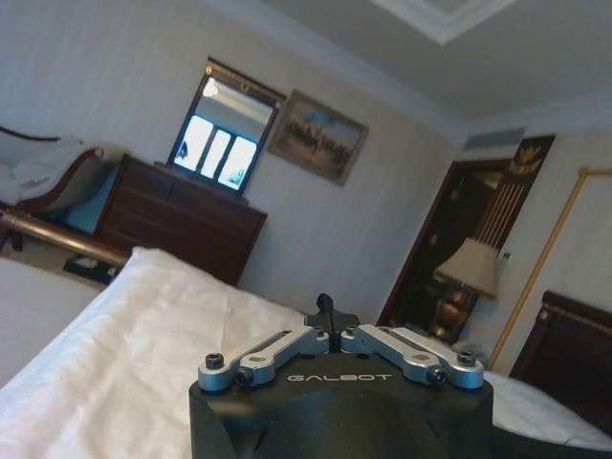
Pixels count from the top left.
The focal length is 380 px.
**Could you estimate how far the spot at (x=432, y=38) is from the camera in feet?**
about 8.7 ft

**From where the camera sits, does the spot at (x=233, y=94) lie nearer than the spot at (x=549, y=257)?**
no

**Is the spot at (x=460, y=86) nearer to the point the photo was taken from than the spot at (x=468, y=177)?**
yes

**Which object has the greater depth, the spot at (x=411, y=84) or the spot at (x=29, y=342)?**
the spot at (x=411, y=84)

